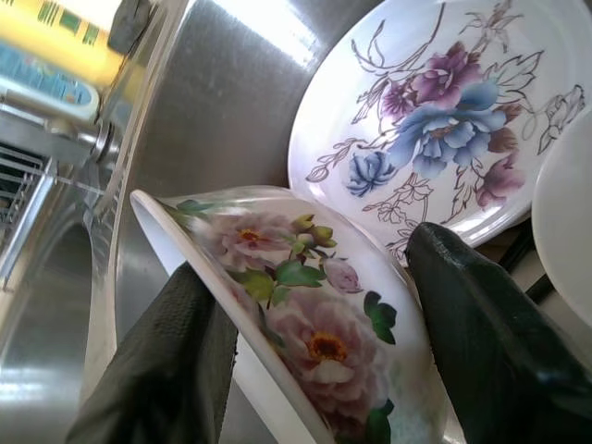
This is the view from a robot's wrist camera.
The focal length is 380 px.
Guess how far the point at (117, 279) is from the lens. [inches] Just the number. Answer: 8
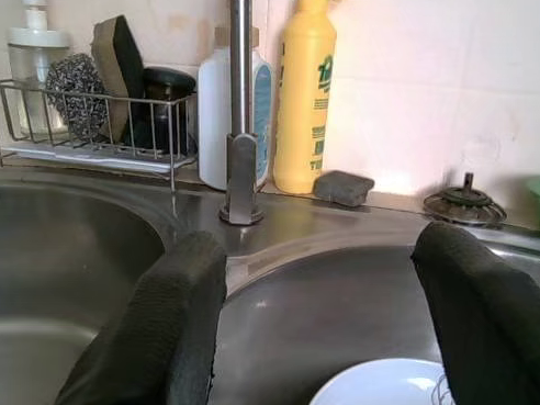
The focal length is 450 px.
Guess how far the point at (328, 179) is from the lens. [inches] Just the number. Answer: 17
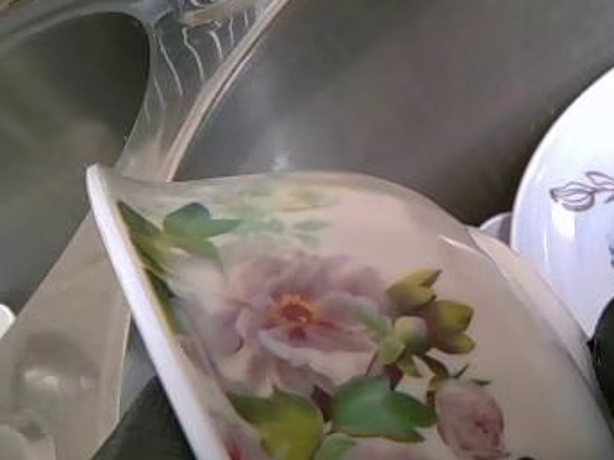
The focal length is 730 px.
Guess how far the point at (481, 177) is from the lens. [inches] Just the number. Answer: 11
